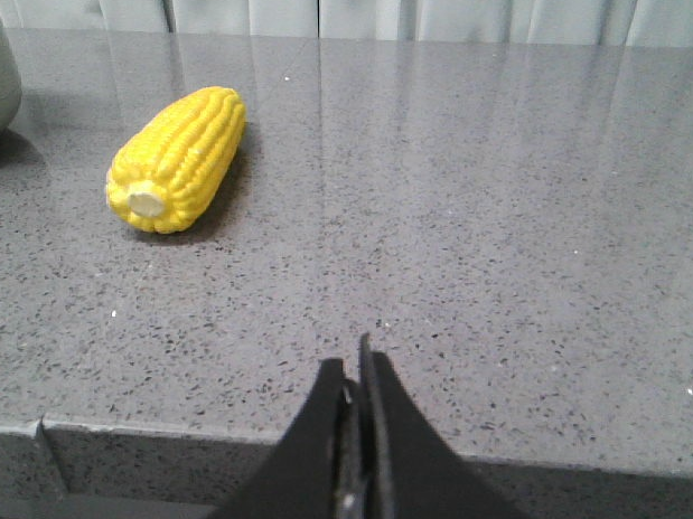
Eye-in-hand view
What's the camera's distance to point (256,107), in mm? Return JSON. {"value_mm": 477}
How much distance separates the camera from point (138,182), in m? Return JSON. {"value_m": 0.269}
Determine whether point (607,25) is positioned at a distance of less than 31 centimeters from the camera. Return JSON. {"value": false}
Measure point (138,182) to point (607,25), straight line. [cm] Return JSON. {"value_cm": 65.1}
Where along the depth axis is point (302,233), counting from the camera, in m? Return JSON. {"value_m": 0.296}
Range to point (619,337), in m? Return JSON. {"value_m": 0.229}
